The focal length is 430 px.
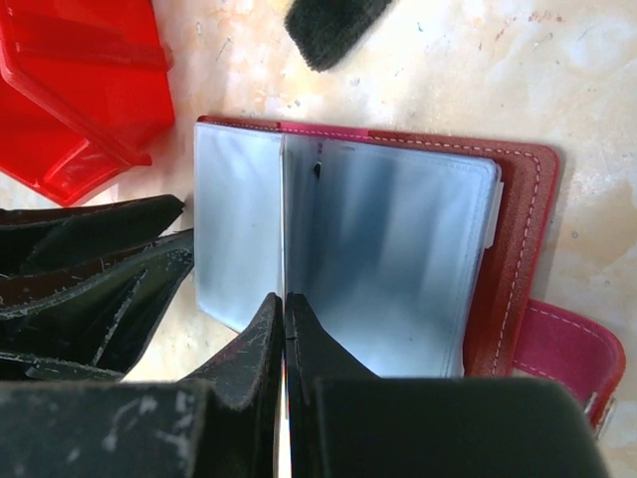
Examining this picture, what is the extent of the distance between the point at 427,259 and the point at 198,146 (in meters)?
0.115

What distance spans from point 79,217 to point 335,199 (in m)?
0.130

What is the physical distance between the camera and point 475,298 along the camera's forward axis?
130 millimetres

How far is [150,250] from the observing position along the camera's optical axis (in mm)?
195

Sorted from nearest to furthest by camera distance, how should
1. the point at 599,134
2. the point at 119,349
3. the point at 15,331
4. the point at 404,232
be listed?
the point at 599,134, the point at 404,232, the point at 15,331, the point at 119,349

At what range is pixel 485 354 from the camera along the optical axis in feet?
0.427

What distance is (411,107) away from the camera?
0.138 metres

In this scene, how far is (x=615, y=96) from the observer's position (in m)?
0.103

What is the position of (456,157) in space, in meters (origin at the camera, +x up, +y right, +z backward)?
(0.023, 0.038, -0.122)

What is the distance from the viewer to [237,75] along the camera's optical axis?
0.193m

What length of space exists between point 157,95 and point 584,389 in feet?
0.729

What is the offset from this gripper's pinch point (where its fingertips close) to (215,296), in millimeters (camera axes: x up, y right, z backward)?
(-5, -37, -49)

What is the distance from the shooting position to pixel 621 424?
112mm

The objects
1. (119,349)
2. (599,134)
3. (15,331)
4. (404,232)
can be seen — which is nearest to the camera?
(599,134)

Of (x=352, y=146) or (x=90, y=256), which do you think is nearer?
(x=352, y=146)

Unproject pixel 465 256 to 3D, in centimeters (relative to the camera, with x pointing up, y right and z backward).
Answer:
(-0.5, 4.1, -12.3)

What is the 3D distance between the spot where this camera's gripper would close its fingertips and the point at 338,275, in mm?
20

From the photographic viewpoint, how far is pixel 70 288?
166 millimetres

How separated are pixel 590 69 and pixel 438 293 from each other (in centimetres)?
6.9

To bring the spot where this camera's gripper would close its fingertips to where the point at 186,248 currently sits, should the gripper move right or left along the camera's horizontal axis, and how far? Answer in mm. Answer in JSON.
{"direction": "left", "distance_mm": 54}

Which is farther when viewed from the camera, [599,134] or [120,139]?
[120,139]

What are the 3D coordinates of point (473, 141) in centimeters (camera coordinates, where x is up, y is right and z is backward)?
(2.8, 4.5, -12.6)

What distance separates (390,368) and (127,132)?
0.539 feet

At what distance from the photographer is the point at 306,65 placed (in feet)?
0.541

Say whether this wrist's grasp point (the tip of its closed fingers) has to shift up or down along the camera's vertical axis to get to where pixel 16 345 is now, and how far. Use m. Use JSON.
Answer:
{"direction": "down", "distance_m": 0.018}

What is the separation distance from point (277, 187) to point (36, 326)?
11.1cm

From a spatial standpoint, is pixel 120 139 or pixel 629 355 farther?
pixel 120 139
